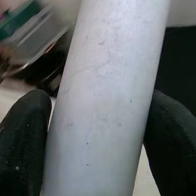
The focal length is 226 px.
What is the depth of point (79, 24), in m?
0.084
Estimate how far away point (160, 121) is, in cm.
7.5
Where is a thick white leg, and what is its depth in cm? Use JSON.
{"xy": [115, 63], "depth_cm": 7.4}
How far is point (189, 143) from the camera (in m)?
0.062
